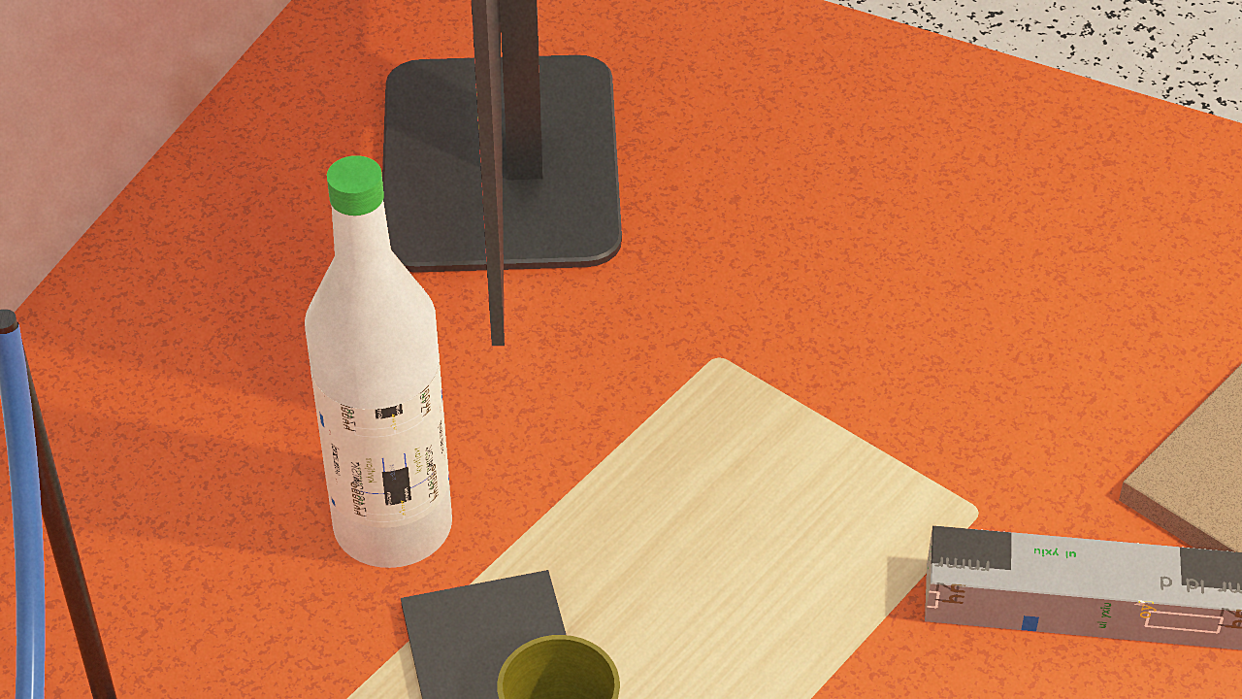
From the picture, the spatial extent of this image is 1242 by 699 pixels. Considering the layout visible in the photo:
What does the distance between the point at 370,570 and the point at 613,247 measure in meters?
0.316

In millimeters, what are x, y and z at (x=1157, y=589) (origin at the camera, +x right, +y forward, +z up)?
(322, 1472, -144)

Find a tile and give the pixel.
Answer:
(476,632)

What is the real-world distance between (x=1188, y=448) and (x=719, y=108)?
456mm

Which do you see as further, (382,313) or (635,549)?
(635,549)

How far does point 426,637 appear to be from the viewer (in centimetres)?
148.7

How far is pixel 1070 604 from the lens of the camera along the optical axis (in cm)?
147.5

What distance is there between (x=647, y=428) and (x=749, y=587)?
145 mm

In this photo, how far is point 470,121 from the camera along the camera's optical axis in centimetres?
180.1

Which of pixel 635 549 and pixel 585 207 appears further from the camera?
pixel 585 207

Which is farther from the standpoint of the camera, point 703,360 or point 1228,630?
point 703,360

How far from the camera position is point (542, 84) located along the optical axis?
6.001ft

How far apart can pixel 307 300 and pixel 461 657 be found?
330 mm

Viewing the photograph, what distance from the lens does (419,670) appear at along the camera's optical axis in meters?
1.471

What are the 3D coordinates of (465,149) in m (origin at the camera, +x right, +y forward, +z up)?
(-0.113, 1.781, 0.145)

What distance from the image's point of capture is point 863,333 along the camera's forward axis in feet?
5.479

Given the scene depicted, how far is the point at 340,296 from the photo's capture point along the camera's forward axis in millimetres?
1384

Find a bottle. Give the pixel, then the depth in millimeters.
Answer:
(376,384), 1409 millimeters

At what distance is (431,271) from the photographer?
1.707m
